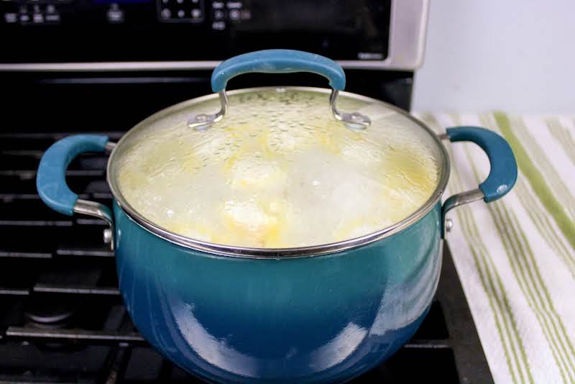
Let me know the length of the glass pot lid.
26.5 centimetres
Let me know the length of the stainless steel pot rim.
23.2 centimetres
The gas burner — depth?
77.1 centimetres
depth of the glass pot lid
67.7 centimetres
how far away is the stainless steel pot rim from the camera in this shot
59.6 centimetres
